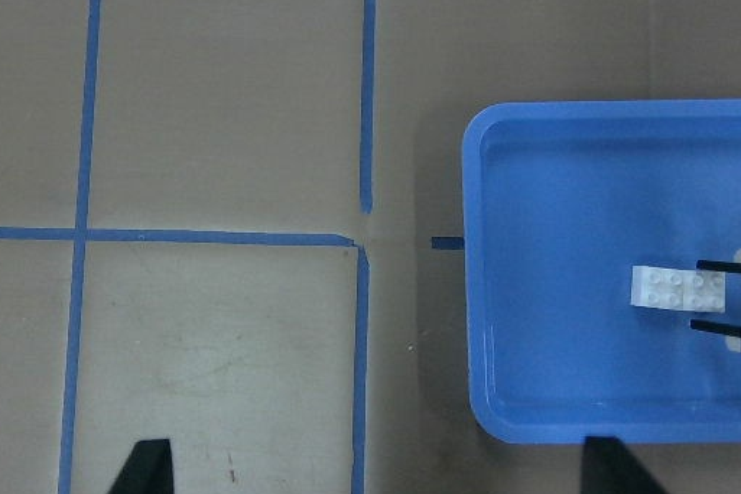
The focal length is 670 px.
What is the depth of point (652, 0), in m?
0.57
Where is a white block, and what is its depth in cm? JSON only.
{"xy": [657, 288], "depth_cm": 52.7}
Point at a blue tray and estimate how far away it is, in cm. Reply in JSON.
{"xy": [582, 191], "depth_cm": 55.3}
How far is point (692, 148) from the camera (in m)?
0.55
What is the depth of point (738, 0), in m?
0.57
